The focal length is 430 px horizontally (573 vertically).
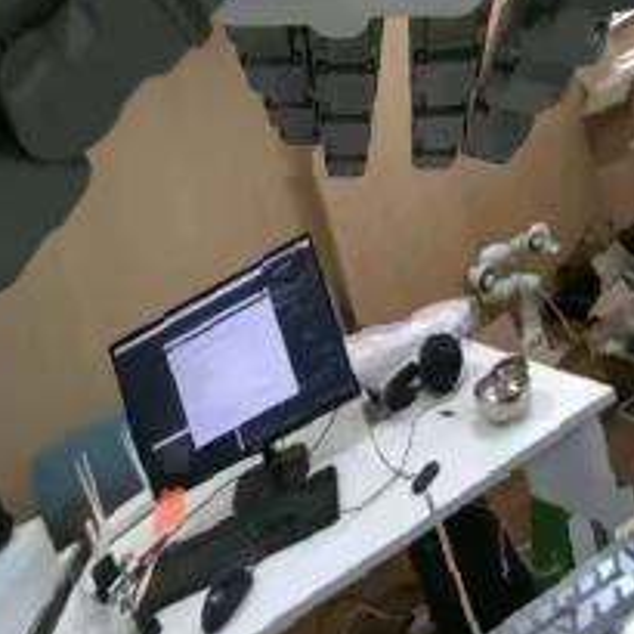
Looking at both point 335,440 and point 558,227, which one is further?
point 558,227

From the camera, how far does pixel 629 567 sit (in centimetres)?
42.2

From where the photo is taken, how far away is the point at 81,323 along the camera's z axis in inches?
102.99

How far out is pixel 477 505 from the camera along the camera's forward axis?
3.628 feet

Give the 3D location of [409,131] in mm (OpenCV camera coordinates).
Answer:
(589, -888, 2697)

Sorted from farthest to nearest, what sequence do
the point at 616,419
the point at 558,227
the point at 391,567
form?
the point at 558,227 > the point at 616,419 > the point at 391,567

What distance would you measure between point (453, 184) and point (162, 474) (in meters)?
2.346

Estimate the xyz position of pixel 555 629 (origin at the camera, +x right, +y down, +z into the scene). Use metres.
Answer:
(0.232, 0.230, 0.407)

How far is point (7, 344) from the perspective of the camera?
256.5cm

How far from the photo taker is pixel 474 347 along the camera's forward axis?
3.896 feet

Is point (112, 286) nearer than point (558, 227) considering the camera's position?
Yes

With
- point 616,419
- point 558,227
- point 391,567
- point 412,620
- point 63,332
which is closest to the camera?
point 412,620

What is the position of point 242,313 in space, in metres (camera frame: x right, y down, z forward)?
(-0.183, -0.005, 1.047)

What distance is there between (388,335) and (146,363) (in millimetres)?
622

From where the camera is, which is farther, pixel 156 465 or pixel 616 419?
pixel 616 419

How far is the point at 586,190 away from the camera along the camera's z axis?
9.853 feet

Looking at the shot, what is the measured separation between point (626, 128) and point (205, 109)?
8.881 feet

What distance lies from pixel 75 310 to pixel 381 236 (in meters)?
1.931

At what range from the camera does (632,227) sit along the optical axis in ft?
7.782

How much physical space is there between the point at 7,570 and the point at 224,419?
0.614 meters

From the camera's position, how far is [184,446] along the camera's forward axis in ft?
3.419

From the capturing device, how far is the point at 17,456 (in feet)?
8.527

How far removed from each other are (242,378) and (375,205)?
5.958 feet
